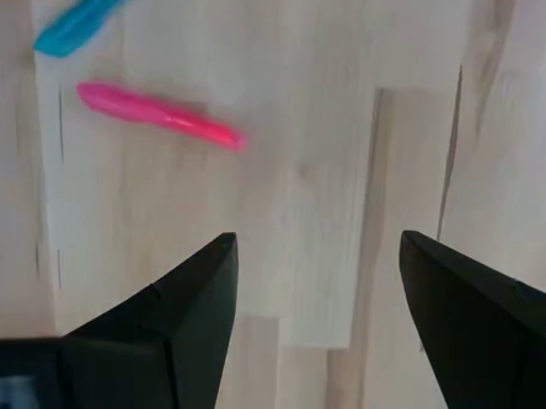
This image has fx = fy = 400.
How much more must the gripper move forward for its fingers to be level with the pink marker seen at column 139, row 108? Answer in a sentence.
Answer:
To be level with the pink marker seen at column 139, row 108, the gripper must still advance 11.1 cm.
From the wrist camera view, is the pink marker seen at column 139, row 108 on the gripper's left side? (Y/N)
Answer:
Y
